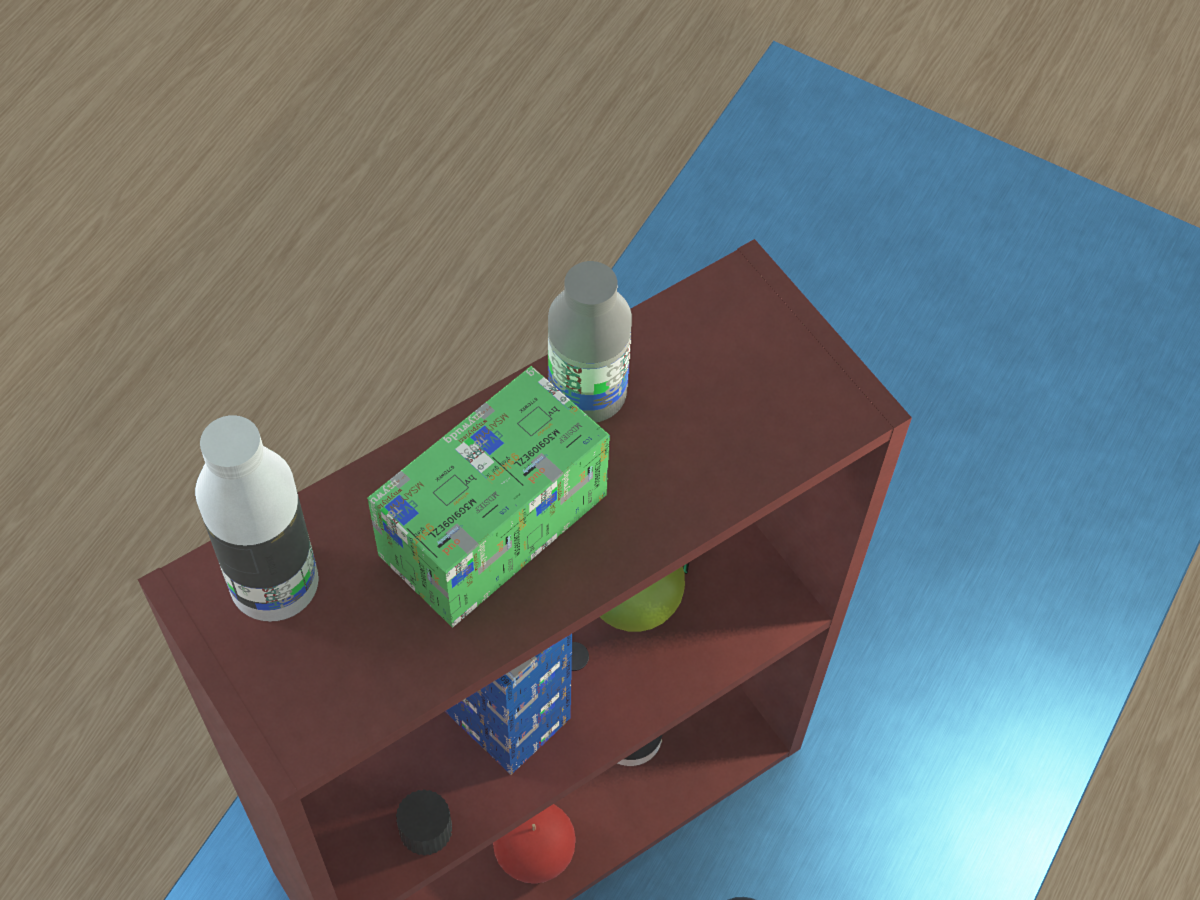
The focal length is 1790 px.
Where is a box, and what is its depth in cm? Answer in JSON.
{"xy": [490, 495], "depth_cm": 99.1}
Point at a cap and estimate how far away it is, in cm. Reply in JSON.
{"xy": [424, 822], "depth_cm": 123.2}
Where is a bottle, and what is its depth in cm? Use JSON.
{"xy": [590, 341], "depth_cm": 102.7}
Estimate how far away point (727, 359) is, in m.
1.126
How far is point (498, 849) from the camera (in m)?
1.497
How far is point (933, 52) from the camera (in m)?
2.926
